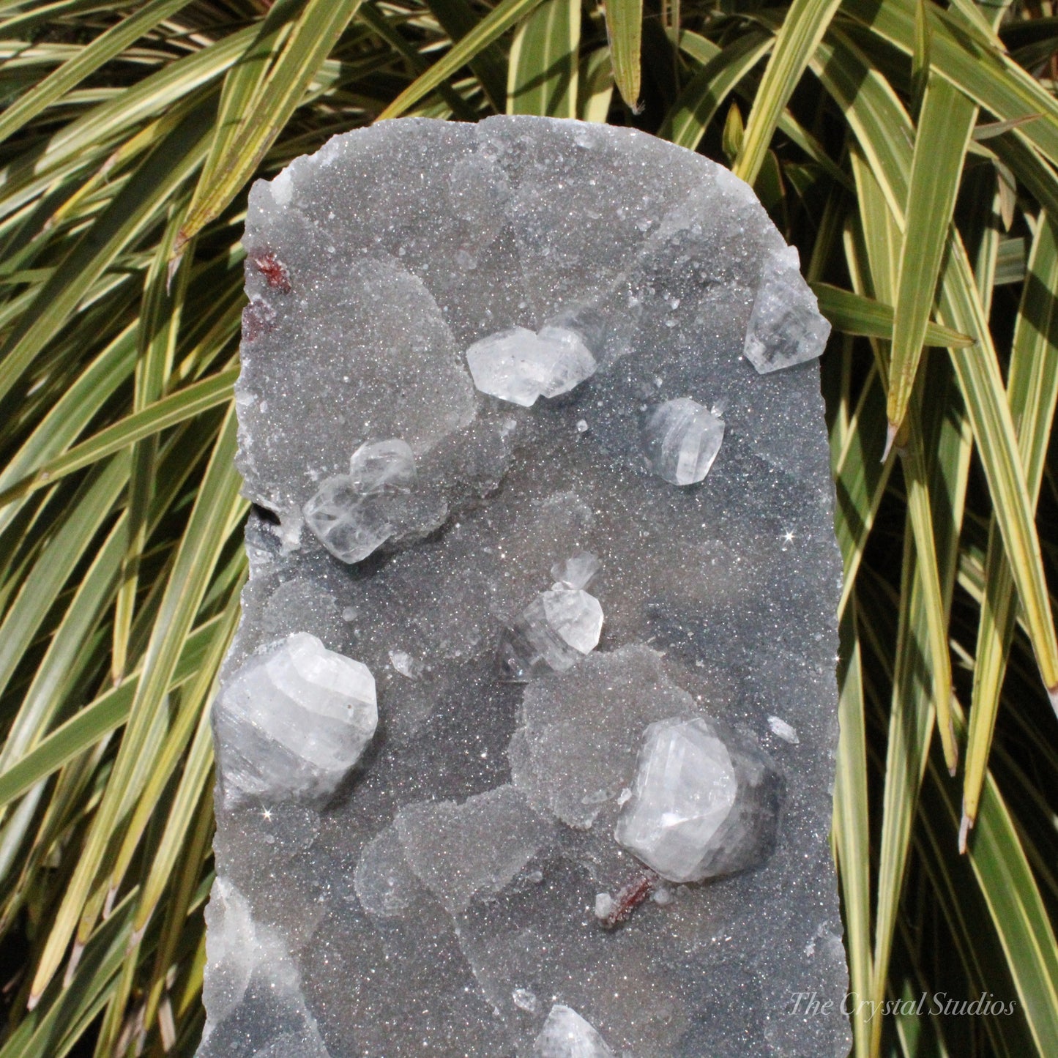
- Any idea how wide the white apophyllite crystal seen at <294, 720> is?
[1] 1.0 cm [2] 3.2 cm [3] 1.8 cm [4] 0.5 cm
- 2
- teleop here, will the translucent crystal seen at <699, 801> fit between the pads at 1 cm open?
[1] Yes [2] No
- 2
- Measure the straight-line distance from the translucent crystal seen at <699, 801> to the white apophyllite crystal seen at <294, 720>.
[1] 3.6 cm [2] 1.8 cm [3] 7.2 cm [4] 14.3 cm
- 3
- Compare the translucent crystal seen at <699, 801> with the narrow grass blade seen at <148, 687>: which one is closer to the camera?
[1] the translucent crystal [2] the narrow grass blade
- 1
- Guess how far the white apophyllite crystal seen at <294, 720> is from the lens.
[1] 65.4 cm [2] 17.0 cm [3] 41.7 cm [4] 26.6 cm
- 4
